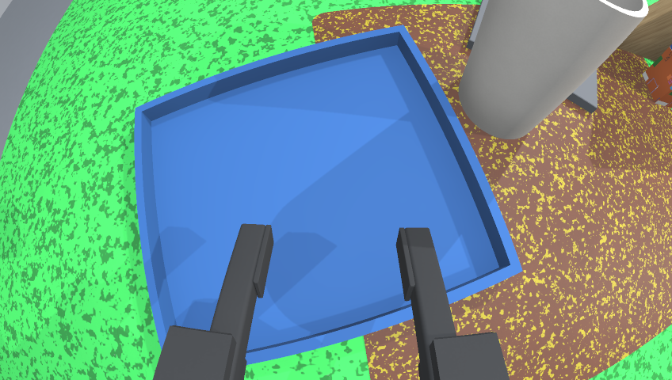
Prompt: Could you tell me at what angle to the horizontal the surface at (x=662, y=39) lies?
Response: About 69°

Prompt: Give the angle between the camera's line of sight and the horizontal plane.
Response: About 72°

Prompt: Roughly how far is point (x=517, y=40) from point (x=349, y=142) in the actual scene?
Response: About 107 millimeters

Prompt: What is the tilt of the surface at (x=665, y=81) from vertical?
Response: About 0°

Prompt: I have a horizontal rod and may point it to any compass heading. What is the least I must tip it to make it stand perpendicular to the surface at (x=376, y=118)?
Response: About 90°

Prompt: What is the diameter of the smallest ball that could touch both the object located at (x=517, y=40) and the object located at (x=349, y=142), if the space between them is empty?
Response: About 16 millimeters

